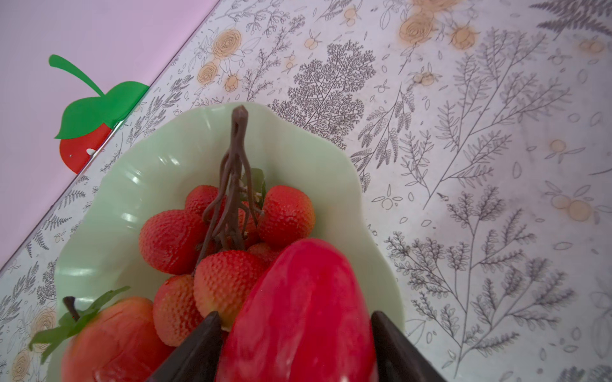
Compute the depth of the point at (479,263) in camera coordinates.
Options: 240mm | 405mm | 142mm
142mm
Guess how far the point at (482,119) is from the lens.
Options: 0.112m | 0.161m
0.161m
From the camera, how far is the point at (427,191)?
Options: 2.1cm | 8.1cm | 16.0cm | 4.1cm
16.0cm
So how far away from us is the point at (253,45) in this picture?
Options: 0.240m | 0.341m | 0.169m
0.240m
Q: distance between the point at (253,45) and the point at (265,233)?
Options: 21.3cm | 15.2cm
21.3cm
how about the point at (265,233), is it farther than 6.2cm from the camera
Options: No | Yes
Yes
